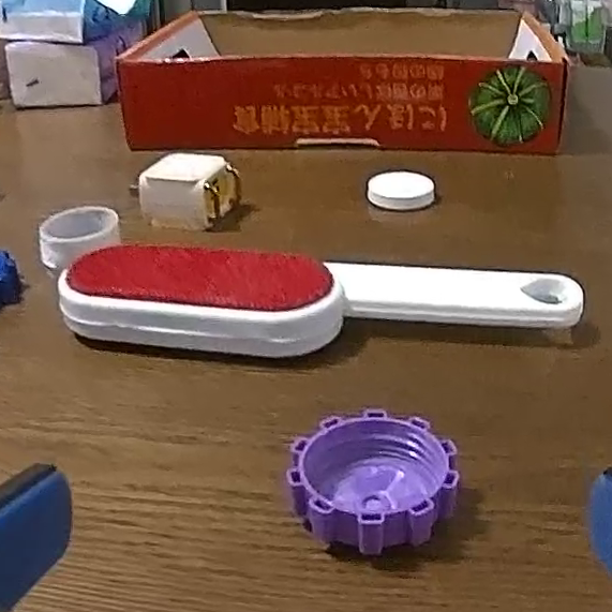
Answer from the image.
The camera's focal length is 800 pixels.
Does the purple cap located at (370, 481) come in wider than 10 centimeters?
no

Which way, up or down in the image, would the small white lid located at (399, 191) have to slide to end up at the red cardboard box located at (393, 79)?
up

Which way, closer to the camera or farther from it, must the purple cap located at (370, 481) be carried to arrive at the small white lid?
farther

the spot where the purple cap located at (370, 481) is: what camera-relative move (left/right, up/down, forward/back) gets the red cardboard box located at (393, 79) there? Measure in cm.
3.0 centimeters to the left, then 20.6 centimeters down, then 28.7 centimeters back

